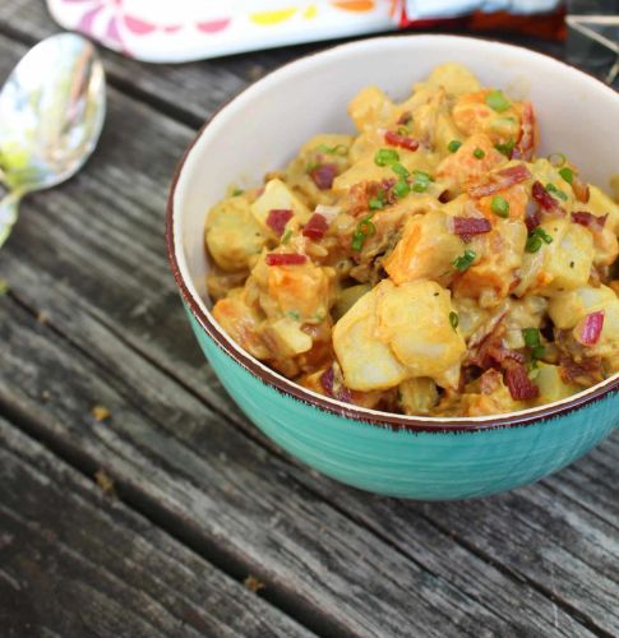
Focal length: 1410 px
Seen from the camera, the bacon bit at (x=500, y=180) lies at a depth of 40.8 centimeters.
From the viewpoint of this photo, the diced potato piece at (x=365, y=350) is 39.1 centimeters away.
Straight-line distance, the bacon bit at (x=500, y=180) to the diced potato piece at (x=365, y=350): 6.5 centimeters.
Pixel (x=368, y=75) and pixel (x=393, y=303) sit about 12.2 centimeters from each other.
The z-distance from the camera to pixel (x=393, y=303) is 38.9 centimeters.
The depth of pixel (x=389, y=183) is 42.1 centimeters.
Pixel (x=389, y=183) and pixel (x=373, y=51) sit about 7.5 centimeters from each other.
